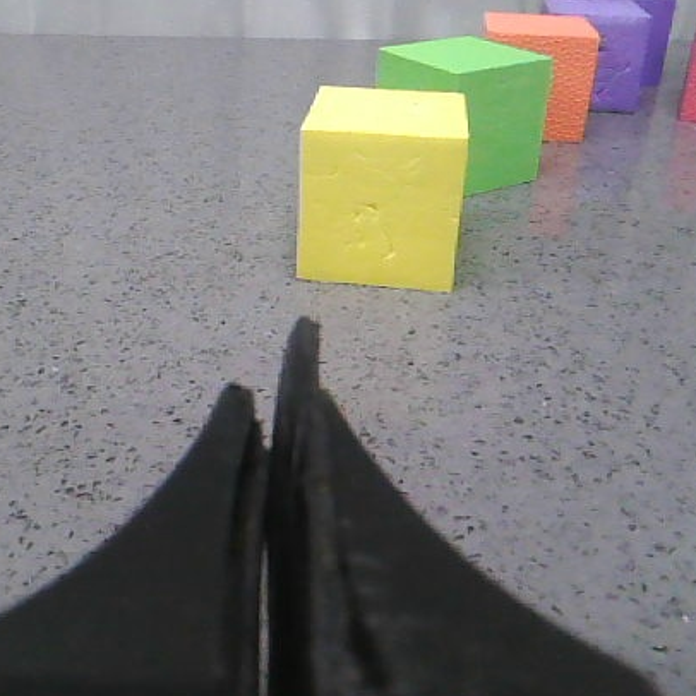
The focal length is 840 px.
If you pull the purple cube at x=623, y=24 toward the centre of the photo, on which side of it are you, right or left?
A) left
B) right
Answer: A)
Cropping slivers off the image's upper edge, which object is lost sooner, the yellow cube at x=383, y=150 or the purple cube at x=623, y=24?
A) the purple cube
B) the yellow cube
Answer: A)
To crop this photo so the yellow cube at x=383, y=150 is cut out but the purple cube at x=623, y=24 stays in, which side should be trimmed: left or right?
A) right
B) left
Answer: B)
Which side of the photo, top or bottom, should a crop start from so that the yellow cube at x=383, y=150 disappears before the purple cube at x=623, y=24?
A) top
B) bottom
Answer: B)
